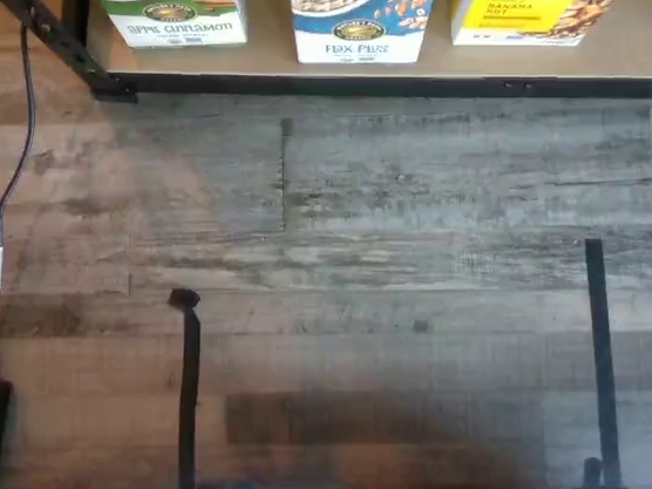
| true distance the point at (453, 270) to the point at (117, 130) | 422 millimeters |
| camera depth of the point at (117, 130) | 831 millimeters |
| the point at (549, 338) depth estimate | 791 millimeters |
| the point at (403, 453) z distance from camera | 785 millimeters |
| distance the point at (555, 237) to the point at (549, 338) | 114 millimeters |
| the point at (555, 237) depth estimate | 803 millimeters |
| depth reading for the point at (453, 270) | 802 millimeters |
